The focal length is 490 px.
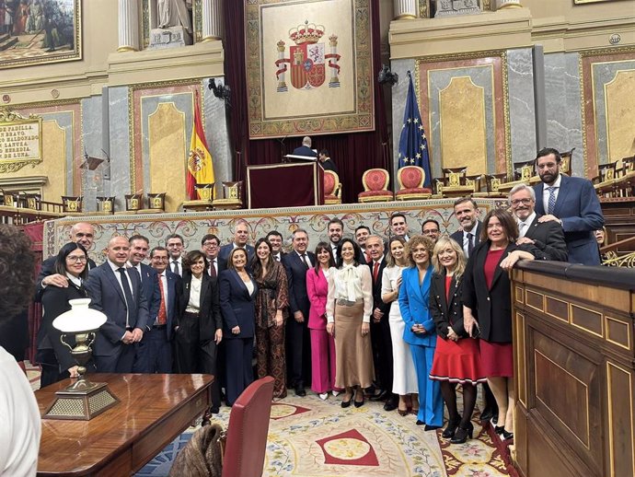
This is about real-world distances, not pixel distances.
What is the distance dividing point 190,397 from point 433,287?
6.04 feet

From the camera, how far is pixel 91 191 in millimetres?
10414

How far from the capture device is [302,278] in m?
4.58

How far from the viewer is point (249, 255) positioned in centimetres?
492

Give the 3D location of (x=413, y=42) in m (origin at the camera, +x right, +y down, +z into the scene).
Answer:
(1.72, -3.49, 8.83)

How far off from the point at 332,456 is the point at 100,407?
1.61 metres

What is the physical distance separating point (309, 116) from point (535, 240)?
24.3ft

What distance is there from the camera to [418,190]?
6.69m

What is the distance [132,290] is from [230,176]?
6.15 metres

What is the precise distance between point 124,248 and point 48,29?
10.2 meters

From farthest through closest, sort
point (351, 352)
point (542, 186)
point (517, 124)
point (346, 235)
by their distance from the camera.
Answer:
point (517, 124), point (346, 235), point (351, 352), point (542, 186)

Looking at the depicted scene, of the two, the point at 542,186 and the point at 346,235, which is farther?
the point at 346,235

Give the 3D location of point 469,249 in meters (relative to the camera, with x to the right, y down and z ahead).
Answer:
(1.25, 0.09, 4.07)

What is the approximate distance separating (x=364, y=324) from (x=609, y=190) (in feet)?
16.3

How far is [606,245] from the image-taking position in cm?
553

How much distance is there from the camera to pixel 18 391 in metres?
0.94

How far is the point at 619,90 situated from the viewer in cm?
867

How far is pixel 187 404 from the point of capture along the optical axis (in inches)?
84.0

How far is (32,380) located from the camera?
507 centimetres

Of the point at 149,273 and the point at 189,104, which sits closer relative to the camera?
the point at 149,273

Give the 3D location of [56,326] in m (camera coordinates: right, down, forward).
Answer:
(-0.97, 0.33, 1.83)

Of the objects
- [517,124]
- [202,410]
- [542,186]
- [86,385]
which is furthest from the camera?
[517,124]

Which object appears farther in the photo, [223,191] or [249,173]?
[223,191]
